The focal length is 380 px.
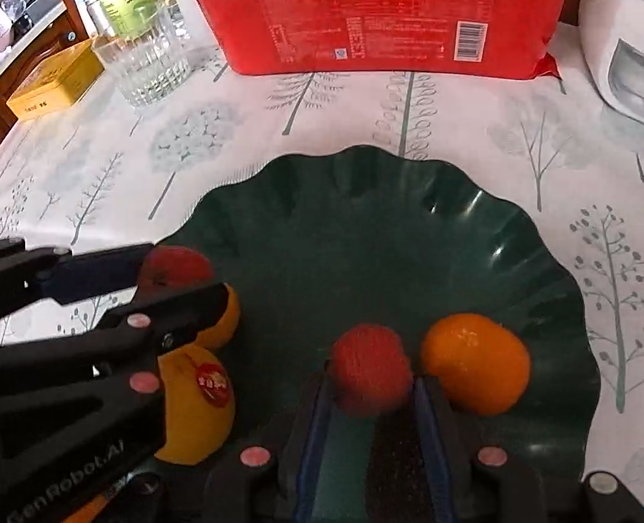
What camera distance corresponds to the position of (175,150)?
0.281 meters

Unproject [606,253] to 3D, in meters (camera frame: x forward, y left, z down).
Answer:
(0.177, -0.168, -0.008)

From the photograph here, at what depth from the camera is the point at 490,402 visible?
0.124 m

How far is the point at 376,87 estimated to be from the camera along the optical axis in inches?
10.74

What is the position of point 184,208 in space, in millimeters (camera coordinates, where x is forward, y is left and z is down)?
(248, 96, -37)

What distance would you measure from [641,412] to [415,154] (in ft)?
0.683

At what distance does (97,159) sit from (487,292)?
13.69 inches

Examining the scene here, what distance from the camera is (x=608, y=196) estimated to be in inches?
7.62

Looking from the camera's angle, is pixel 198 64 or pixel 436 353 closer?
pixel 436 353

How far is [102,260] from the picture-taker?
12.9cm

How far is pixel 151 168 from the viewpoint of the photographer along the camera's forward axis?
0.277m

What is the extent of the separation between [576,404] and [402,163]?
0.497ft

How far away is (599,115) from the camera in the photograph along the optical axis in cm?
22.7

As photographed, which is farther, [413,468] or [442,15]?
[442,15]

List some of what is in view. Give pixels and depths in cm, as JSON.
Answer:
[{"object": "dark red fruit", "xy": [174, 264], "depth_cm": 13.8}, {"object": "dark avocado", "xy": [414, 492], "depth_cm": 10.3}, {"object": "yellow fruit", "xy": [196, 406], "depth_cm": 13.7}, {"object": "dark green wavy plate", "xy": [371, 209], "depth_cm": 20.1}, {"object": "red bumpy fruit", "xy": [371, 369], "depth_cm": 10.2}]

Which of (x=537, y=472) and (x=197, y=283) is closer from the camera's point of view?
(x=537, y=472)

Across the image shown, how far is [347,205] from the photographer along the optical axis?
0.673ft

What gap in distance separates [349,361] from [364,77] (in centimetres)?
25.4
